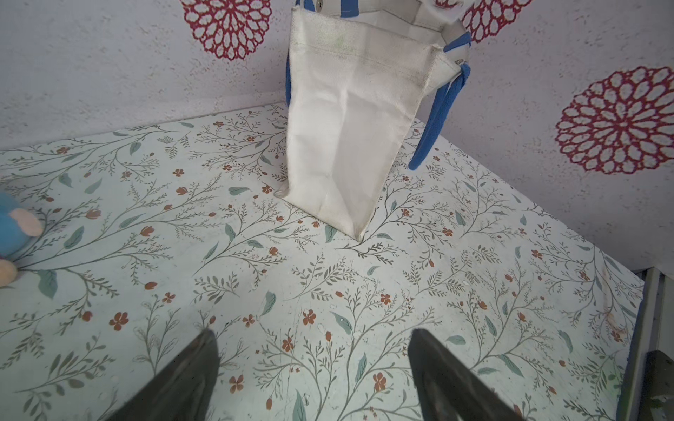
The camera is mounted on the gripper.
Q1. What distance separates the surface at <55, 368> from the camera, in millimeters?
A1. 209 millimeters

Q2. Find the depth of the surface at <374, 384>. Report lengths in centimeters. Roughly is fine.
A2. 24 centimeters

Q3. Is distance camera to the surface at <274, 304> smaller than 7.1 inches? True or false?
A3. False

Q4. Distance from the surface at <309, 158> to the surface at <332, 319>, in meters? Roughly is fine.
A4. 0.19 meters

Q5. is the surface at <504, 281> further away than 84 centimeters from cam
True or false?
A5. False

